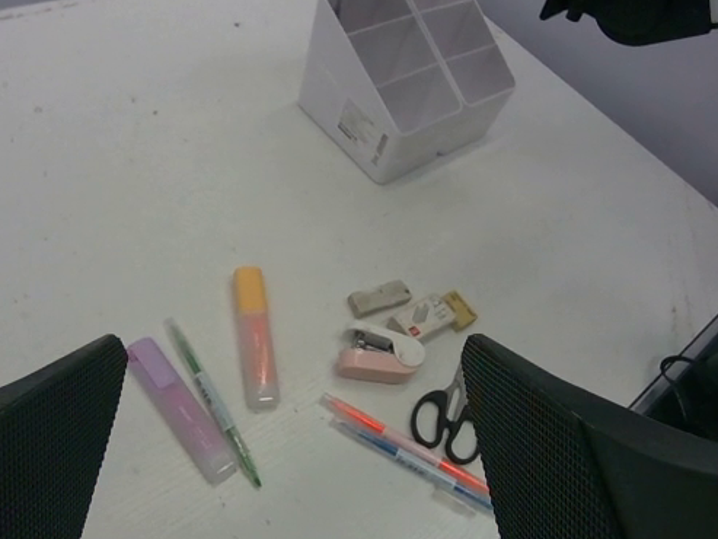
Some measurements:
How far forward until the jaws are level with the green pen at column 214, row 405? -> 12.4 cm
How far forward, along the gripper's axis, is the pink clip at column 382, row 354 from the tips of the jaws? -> 17.1 cm
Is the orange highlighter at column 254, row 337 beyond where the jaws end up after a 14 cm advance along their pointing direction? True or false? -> true
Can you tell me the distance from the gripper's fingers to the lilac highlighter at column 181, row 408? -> 27.1 cm
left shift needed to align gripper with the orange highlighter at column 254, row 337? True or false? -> true
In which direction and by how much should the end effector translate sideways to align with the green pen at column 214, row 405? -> left by 6.5 cm
